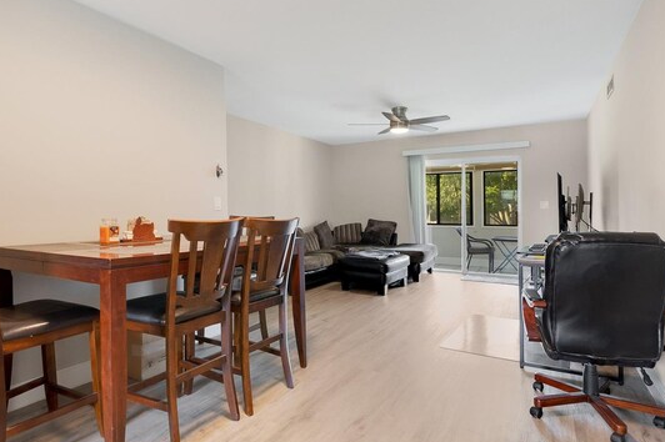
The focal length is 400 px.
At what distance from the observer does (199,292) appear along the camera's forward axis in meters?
1.88

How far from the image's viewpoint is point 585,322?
193 centimetres

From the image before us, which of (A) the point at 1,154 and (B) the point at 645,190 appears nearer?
(A) the point at 1,154

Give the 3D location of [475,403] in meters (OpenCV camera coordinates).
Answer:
(0.80, 1.02, 2.27)

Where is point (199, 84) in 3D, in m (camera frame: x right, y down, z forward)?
(-1.11, -1.15, 3.31)

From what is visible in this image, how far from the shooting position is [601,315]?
1901 millimetres

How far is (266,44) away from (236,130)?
8.33ft

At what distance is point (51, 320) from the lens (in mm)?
1698

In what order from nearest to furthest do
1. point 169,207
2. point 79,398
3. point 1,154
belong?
point 79,398 < point 1,154 < point 169,207

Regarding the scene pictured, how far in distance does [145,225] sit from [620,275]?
2.53 metres

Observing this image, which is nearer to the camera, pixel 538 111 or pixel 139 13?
pixel 139 13

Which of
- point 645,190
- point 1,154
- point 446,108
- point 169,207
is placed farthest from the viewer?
point 446,108

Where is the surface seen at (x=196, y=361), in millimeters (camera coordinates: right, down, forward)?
(-790, 817, 2318)

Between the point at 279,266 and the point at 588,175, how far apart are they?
5.29m

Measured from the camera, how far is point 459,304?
4628mm

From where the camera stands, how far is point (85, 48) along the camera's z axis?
2.49m

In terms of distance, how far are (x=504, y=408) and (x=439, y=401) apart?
1.11 ft

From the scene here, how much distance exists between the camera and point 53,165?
2319 millimetres

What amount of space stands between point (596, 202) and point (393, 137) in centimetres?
338

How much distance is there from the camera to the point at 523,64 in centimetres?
362

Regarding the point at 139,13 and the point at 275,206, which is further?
the point at 275,206

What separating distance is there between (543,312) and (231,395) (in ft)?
5.35

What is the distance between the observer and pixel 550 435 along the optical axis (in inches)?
76.9
